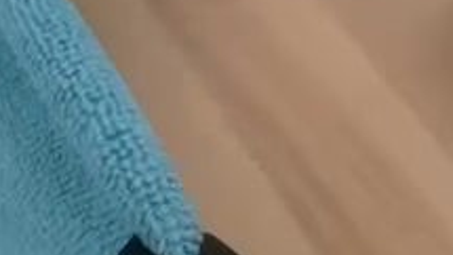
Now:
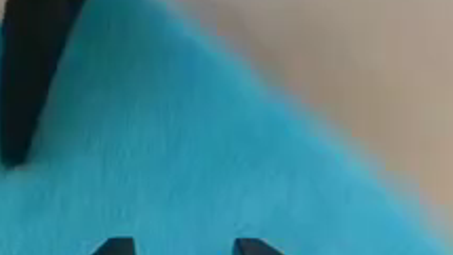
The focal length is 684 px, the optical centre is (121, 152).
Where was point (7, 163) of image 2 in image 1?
moved
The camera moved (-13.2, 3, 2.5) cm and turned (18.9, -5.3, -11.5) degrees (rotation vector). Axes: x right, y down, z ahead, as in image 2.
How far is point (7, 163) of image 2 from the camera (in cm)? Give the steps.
Same point in image 1: it moved, so can't triangulate
Estimated depth ≈ 17.3 cm
